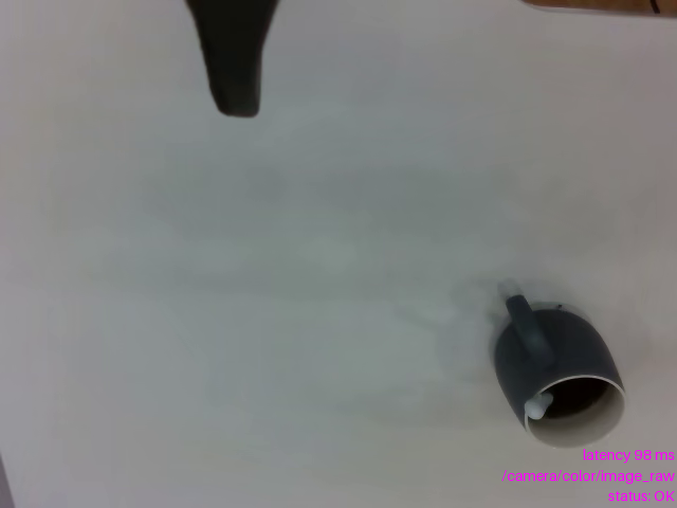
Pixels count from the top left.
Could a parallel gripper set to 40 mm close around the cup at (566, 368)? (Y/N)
N.
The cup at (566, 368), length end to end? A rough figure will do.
135 mm.
